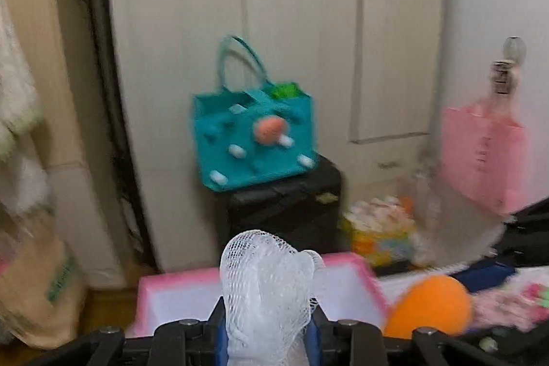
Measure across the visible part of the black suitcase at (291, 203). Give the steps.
Physical span ≈ 34.2 cm
Opposite edges: (217, 201), (339, 205)
Apparent span = √((339 - 217)² + (205 - 201)²) = 122 px
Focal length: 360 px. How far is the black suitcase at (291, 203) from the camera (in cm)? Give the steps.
Distance from the camera = focal length · physical span / apparent span = 360 · 34.2 / 122 = 100.9 cm
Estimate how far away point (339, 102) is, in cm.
107.0
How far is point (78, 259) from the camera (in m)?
1.21
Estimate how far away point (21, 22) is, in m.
0.71
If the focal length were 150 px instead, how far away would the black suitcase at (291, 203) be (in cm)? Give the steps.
Distance from the camera = focal length · physical span / apparent span = 150 · 34.2 / 122 = 42.0 cm
